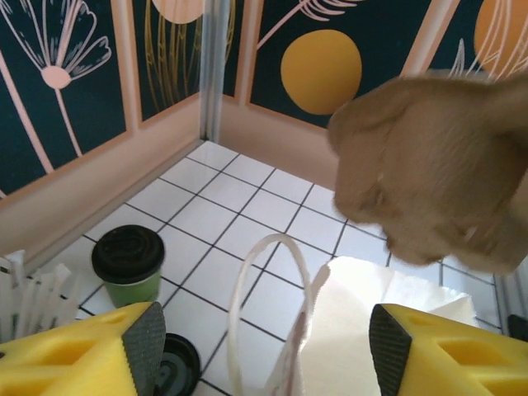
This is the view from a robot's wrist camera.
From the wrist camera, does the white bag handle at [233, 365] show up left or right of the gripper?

I'm going with left.

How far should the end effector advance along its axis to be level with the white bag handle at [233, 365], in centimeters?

About 21.8 cm along the axis.

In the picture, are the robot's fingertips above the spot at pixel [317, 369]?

Yes.

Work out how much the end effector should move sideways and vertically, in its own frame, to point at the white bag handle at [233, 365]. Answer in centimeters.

Move the gripper 4.0 cm to the left and 31.4 cm down.

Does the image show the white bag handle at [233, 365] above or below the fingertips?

The white bag handle at [233, 365] appears below the fingertips in the image.

